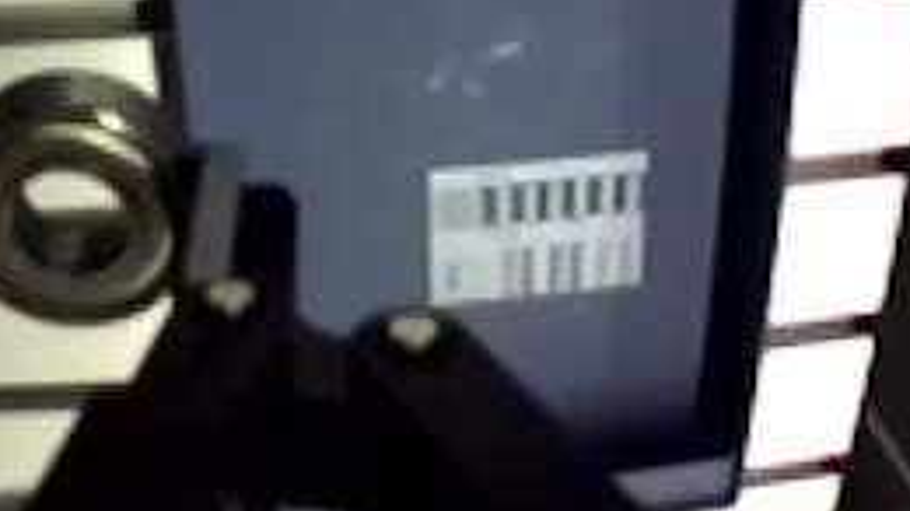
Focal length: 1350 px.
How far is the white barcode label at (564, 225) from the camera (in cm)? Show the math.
Actual size: about 5.0 cm
Edges: (429, 238), (642, 219)
Size in the image = sqrt((642 - 429)^2 + (238 - 219)^2) = 214 px
Distance from the camera = focal length * actual size / size in the image = 1350 * 5.0 / 214 = 31.5 cm
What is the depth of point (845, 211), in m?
0.315
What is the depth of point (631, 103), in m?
0.290
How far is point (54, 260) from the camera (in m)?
0.175
